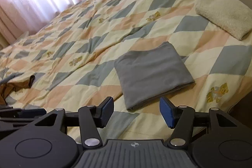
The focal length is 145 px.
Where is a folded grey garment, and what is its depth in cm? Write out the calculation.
Pixel: (153, 74)
Endpoints: (120, 85), (181, 57)
Apparent size = sqrt((181 - 120)^2 + (85 - 57)^2) = 67 px
True size: about 21.8 cm
Distance = focal length * true size / apparent size = 145 * 21.8 / 67 = 47.2 cm
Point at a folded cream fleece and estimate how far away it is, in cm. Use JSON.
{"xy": [227, 14], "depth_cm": 49.3}
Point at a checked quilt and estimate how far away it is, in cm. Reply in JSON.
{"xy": [82, 44], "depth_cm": 78.4}
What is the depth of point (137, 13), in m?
0.802
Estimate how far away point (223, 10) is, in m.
0.513
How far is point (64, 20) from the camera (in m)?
1.161
